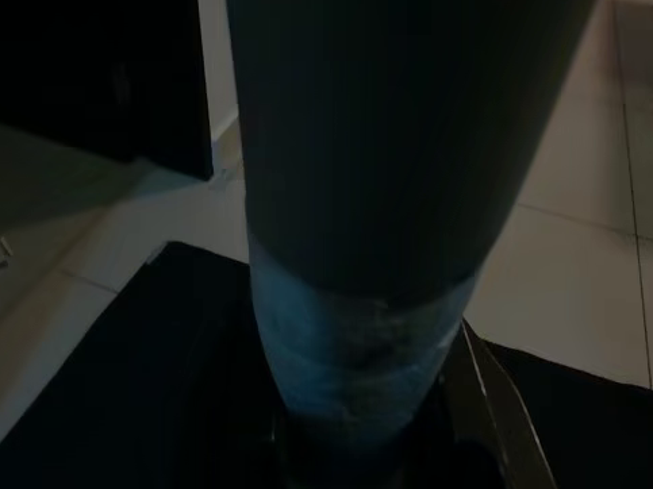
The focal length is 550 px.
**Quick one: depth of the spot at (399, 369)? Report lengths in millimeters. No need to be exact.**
About 62 mm.

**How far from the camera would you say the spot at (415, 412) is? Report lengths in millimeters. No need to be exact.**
About 72 mm.

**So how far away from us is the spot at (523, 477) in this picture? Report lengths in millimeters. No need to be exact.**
About 64 mm.

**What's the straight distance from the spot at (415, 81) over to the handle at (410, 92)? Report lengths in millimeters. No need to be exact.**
About 1 mm.

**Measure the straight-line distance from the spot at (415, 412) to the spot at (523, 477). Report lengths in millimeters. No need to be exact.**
About 14 mm.

